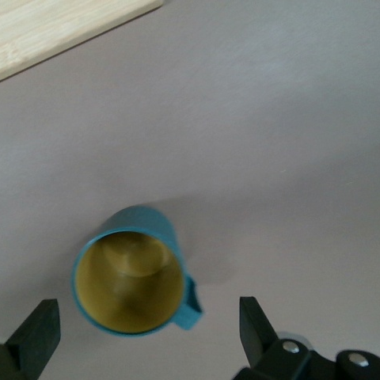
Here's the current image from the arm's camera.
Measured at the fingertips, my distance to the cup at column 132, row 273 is 15cm.
